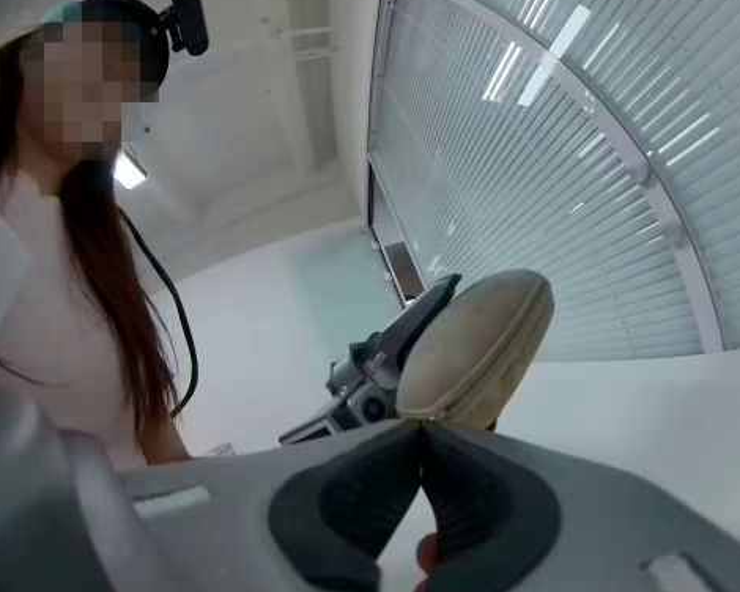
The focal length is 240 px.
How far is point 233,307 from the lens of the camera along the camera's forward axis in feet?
7.416

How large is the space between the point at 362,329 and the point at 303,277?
768 millimetres

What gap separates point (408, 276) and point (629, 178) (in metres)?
2.066

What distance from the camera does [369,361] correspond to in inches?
7.73

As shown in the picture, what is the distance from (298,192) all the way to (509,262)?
2.780m

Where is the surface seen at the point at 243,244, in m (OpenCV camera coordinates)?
(-1.436, -0.565, 2.592)

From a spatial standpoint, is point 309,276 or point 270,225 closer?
point 309,276

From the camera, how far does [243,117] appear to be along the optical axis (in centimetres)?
202.1

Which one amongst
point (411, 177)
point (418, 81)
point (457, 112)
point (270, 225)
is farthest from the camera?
point (270, 225)

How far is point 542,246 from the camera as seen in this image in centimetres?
43.7

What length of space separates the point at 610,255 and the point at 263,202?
3.182 meters

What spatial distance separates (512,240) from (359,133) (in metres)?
1.482

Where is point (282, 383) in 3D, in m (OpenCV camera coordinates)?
(-0.802, 0.771, 2.067)

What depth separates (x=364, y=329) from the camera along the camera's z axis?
7.110 ft

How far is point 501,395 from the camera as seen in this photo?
4.29 inches

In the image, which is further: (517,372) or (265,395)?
(265,395)

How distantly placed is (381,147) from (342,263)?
1.243m

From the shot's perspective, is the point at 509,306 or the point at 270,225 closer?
the point at 509,306

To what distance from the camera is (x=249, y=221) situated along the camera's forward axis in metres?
2.682

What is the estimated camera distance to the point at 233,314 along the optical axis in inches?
88.36

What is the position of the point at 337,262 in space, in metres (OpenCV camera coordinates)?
(-0.320, -0.331, 2.351)

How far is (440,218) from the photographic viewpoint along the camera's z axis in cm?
89.2

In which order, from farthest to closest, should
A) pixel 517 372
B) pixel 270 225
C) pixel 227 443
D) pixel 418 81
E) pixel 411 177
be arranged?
pixel 270 225 > pixel 227 443 > pixel 411 177 > pixel 418 81 > pixel 517 372
